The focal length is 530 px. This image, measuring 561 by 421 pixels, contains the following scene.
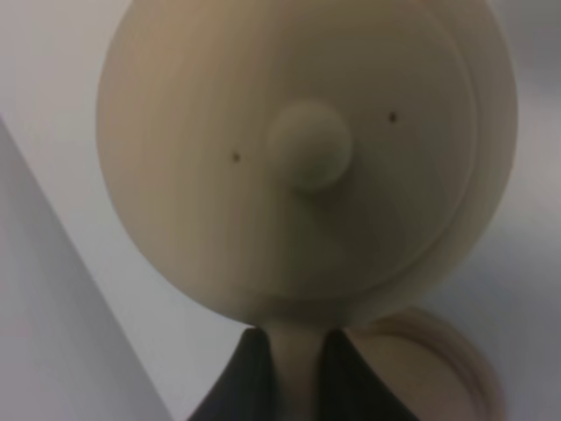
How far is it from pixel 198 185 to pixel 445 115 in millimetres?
48

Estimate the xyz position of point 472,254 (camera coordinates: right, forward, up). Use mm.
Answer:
(72, 199, -16)

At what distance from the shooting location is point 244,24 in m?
0.094

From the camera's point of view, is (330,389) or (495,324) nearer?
(330,389)

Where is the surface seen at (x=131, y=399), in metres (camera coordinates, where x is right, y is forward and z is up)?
(-0.093, 0.334, -0.117)

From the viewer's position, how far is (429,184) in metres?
0.101

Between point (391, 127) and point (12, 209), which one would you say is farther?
point (12, 209)

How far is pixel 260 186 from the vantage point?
0.098m

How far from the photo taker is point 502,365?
0.207 meters

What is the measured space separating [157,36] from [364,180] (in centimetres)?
4.6

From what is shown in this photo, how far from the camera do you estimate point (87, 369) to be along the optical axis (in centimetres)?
33.3

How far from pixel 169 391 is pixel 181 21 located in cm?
27.3

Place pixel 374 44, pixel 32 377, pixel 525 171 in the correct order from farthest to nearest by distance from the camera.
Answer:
1. pixel 32 377
2. pixel 525 171
3. pixel 374 44

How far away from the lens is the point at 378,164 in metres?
0.098

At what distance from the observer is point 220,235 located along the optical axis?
102mm

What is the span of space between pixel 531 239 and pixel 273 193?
0.123 metres

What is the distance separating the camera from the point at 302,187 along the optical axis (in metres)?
0.098

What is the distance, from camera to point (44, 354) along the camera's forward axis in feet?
1.072

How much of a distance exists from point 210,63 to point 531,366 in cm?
17.1

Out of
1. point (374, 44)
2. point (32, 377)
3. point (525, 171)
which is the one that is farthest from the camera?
point (32, 377)

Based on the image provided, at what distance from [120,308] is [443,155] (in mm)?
272

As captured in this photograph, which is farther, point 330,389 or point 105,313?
point 105,313

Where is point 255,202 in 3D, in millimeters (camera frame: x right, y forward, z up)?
(-5, 99, 1)
